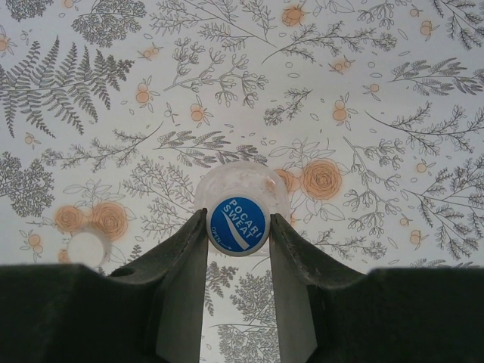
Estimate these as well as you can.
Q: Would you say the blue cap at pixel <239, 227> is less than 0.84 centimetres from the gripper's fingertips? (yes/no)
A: no
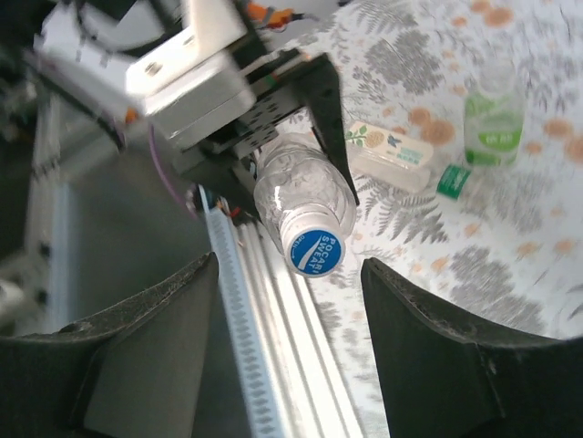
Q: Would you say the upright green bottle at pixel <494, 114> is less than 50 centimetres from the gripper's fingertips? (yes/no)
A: yes
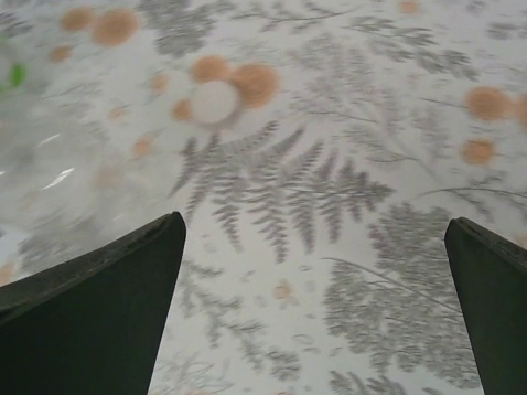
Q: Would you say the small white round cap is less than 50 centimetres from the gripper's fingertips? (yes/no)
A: yes
